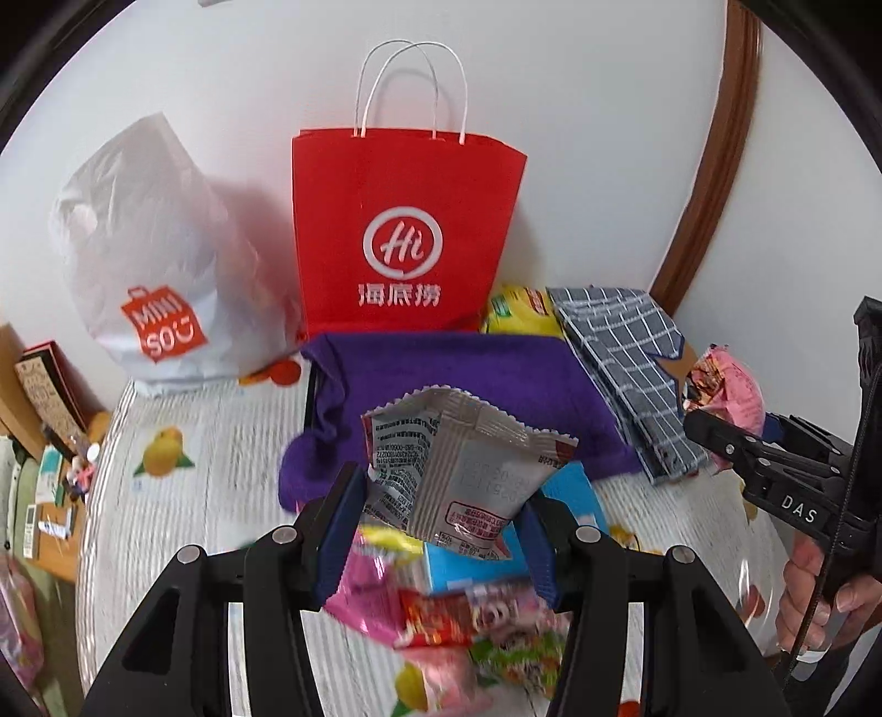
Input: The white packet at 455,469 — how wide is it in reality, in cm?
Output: Something like 5.3 cm.
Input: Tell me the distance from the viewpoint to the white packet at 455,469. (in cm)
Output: It's about 9.8 cm away.
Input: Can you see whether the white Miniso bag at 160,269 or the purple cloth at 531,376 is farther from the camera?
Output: The farther one is the purple cloth.
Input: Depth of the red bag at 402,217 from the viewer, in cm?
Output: The red bag at 402,217 sits about 31.4 cm away.
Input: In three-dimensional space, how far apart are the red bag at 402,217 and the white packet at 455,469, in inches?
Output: About 11.5 in.
